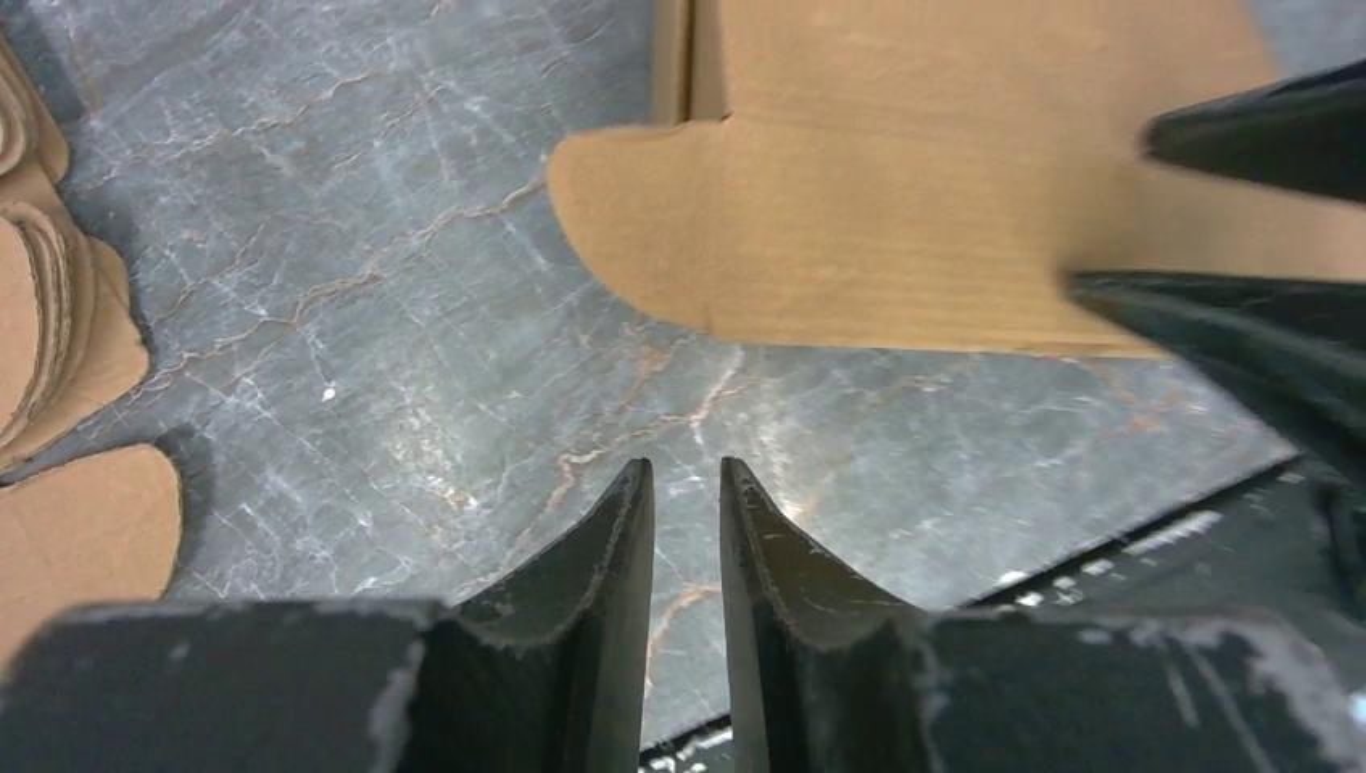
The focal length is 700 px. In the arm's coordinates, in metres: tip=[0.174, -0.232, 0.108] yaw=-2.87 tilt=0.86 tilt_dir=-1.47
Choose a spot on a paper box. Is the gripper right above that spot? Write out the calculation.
Paper box: at (902, 211)
Where the gripper would land: (633, 431)
Error right in the picture ~ 0.053 m
Error up in the picture ~ 0.059 m
Picture right, in the arm's axes = (cos(yaw), sin(yaw)) = (cos(-2.87), sin(-2.87)) = (-0.963, -0.268)
Picture up, in the arm's axes = (-sin(yaw), cos(yaw)) = (0.268, -0.963)
Move = error right * picture right + error up * picture up = 0.053 * (-0.963, -0.268) + 0.059 * (0.268, -0.963) = (-0.035, -0.071) m
Goal = tip + move = (0.174, -0.232) + (-0.035, -0.071) = (0.139, -0.303) m
Length of the move = sqrt((-0.035)**2 + (-0.071)**2) = 0.079 m
Lined up (within 0.02 m)? 0.079 >= 0.02, so no
